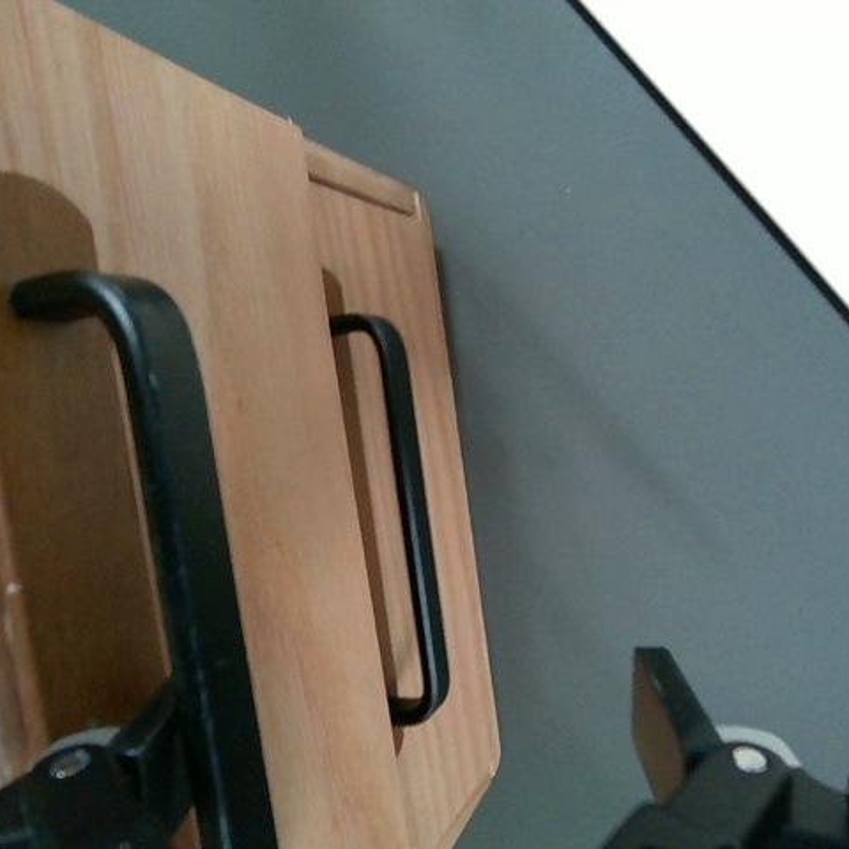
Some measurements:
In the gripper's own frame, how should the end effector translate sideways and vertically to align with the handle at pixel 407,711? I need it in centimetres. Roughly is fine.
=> 2 centimetres to the left and 8 centimetres down.
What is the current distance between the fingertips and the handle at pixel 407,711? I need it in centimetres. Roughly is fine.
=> 14 centimetres.
